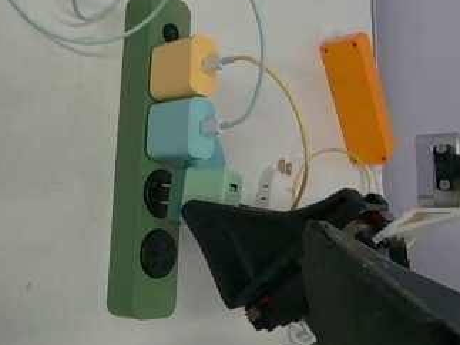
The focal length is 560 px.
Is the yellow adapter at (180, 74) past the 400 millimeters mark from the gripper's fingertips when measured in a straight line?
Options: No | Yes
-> No
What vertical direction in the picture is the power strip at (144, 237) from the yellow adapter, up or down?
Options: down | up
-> down
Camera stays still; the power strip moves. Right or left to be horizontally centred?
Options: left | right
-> right
